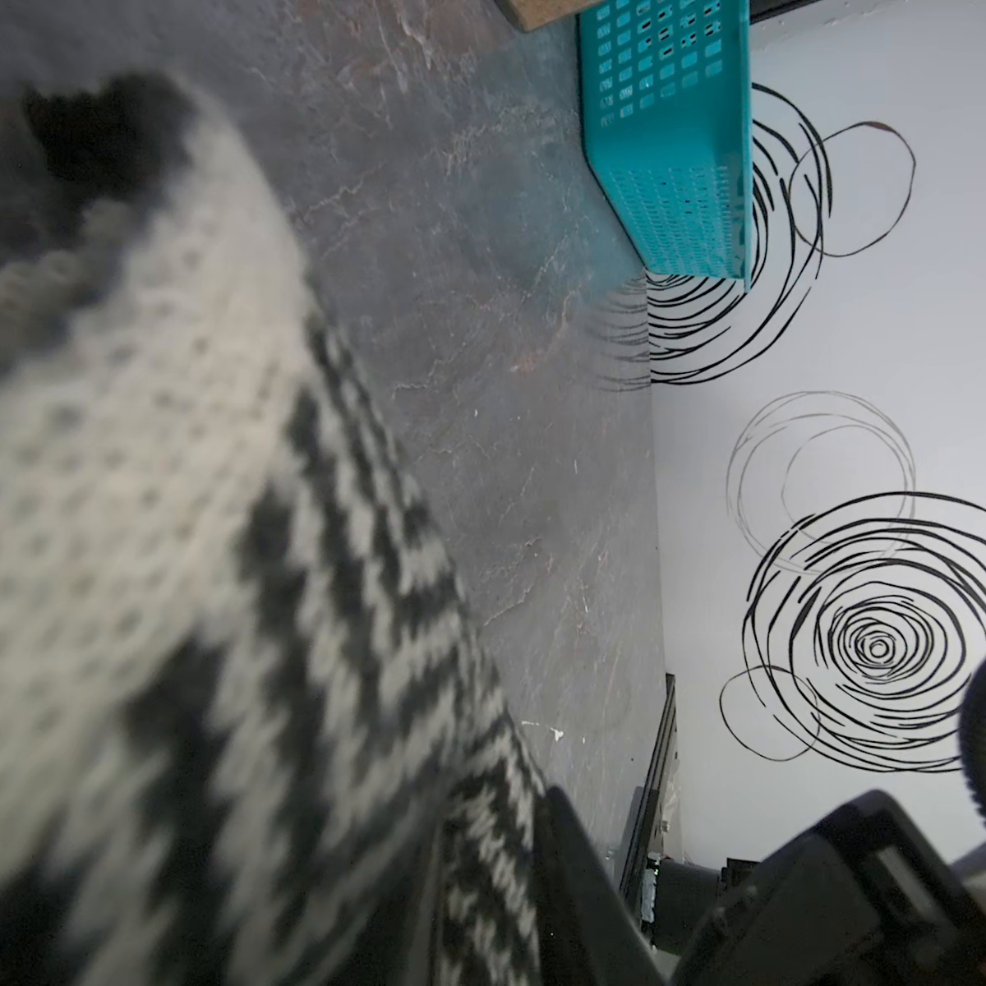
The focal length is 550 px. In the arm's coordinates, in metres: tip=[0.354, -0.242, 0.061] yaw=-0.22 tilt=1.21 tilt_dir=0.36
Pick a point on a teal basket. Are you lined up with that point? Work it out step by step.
Teal basket: pixel (663, 52)
Spot straight below the gripper: (252, 757)
Gap right in the picture ≈ 0.244 m
Gap up in the picture ≈ 0.320 m
Picture right, in the arm's axes = (cos(yaw), sin(yaw)) = (cos(-0.22), sin(-0.22)) = (0.976, -0.218)
Picture up, in the arm's axes = (-sin(yaw), cos(yaw)) = (0.218, 0.976)
Move = gap right * picture right + gap up * picture up = 0.244 * (0.976, -0.218) + 0.320 * (0.218, 0.976) = (0.308, 0.259) m
Target = tip + move = (0.354, -0.242) + (0.308, 0.259) = (0.662, 0.017) m
Distance to move = sqrt(0.308^2 + 0.259^2) = 0.402 m
Lined up (within 0.02 m)? 0.402 >= 0.02, so no
